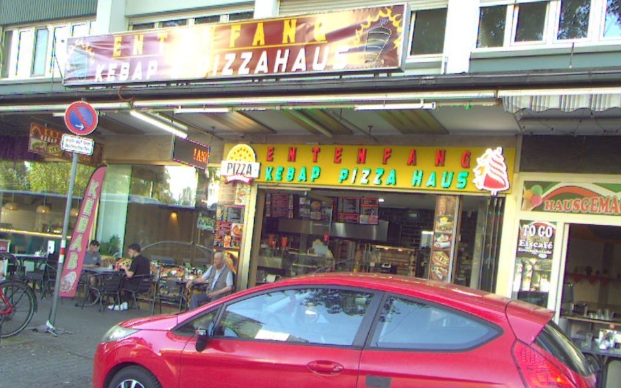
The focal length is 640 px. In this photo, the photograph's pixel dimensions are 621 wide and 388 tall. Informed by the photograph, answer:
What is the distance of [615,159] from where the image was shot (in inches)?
351

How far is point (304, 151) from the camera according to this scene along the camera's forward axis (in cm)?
1094

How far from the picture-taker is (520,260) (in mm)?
9286

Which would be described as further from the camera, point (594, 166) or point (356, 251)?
point (356, 251)

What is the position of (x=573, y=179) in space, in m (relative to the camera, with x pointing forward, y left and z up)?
(9.11, -3.58, 0.17)

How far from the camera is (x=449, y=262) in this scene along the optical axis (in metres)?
9.76

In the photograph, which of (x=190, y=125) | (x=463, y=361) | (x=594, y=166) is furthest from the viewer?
(x=190, y=125)

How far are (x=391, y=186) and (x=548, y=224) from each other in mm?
2325

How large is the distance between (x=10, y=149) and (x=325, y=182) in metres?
7.82

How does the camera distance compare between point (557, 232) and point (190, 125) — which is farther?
point (190, 125)

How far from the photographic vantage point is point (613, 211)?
8855 mm

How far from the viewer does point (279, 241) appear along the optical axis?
18241mm

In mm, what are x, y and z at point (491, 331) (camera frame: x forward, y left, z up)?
(3918, -1096, -811)

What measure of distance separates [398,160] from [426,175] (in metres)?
0.50

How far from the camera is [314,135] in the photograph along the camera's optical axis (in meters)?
10.9

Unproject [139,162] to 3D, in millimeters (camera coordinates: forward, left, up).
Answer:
(12557, 3392, 591)

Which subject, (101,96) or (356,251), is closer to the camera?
(101,96)

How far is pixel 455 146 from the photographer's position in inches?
389

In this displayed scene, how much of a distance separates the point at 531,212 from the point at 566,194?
1.63 feet

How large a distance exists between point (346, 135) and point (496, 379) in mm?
7155

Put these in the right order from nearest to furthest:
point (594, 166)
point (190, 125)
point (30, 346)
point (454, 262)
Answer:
point (30, 346) → point (594, 166) → point (454, 262) → point (190, 125)

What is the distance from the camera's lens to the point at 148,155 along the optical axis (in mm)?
12509

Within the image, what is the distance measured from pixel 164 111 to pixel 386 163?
138 inches
